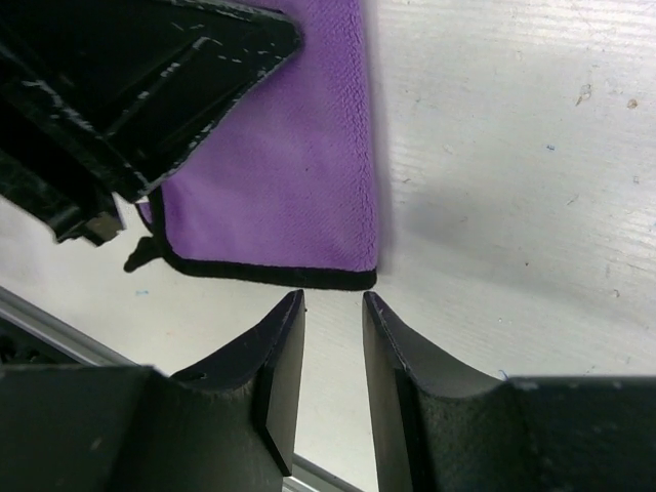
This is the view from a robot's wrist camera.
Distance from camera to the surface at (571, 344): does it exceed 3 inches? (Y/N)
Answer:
Y
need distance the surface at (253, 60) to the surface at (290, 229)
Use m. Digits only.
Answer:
0.08
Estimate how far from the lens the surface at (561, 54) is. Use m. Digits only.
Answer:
0.14
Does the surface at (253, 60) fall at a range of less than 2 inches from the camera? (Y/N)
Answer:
N
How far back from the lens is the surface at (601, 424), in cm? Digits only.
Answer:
3
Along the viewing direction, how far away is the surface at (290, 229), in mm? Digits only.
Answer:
201
